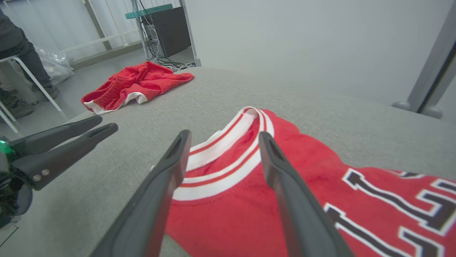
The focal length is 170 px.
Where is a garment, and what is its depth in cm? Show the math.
Position in the image: (146, 79)
Edges: (83, 103), (172, 71)
Apparent span = √((172 - 83)² + (103 - 71)²) = 95 px
Actual span ≈ 21.3 cm
Distance = focal length × actual span / apparent span = 170 × 21.3 / 95 = 38.1 cm
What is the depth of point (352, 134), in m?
0.220
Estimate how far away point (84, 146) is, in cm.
15.5
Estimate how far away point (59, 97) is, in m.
1.545
